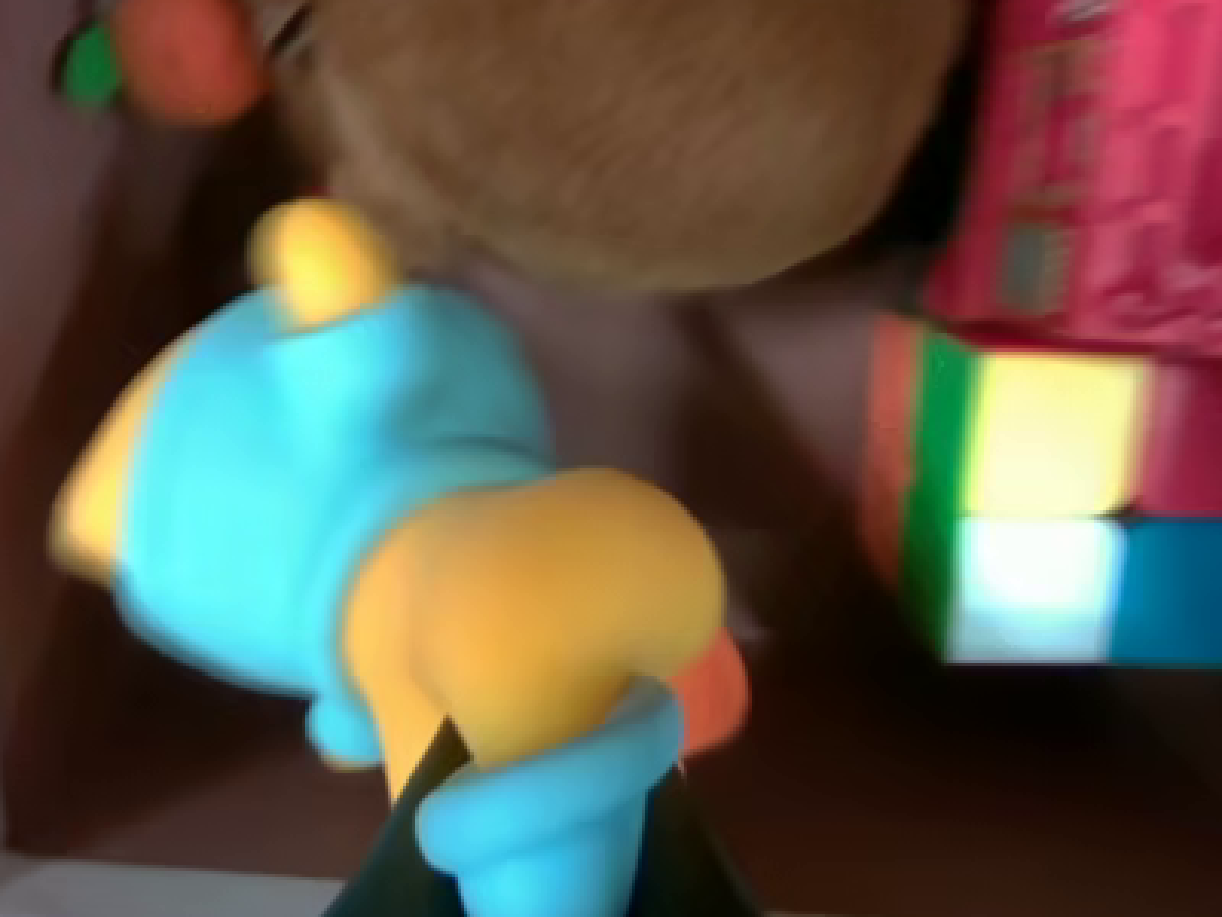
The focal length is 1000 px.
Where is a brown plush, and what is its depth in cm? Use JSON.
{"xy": [612, 68], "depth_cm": 10.6}
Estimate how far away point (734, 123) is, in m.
0.11
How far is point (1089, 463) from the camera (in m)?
0.14
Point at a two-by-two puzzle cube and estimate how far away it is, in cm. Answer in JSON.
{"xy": [1082, 487], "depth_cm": 14.2}
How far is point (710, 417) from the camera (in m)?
0.19
